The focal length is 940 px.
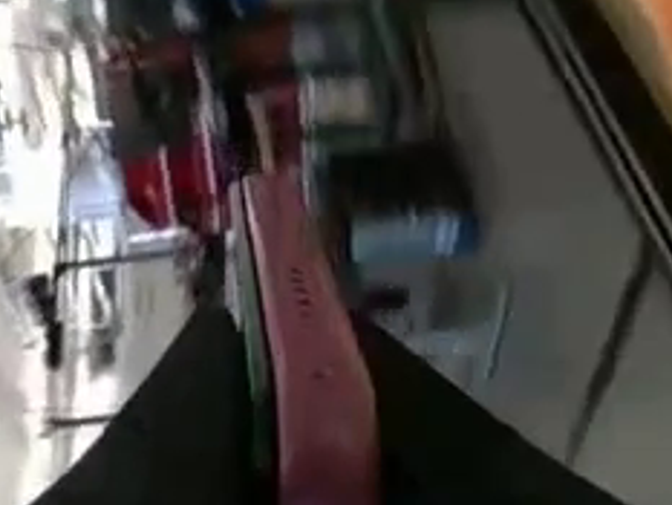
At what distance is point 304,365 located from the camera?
8.3cm

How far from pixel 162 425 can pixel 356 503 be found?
1.7cm

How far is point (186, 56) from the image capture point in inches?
207.37

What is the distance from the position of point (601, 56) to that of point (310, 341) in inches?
17.76

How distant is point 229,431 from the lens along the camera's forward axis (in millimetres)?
75

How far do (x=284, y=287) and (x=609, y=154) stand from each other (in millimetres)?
411

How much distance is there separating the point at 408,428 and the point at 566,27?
48.3cm

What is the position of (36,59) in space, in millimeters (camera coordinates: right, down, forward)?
(-1692, -1089, 5049)

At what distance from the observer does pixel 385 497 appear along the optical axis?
7.2 centimetres

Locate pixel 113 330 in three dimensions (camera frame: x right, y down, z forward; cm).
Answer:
(-125.3, 43.8, 517.7)

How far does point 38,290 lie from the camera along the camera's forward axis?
16.688 ft

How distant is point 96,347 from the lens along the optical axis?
16.922 ft

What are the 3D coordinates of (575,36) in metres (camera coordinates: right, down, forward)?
(0.127, -0.117, 0.519)

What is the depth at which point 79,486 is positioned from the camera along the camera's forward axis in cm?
6.5

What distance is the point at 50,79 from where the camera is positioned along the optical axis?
5.093 meters

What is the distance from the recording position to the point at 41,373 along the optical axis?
5.110 m
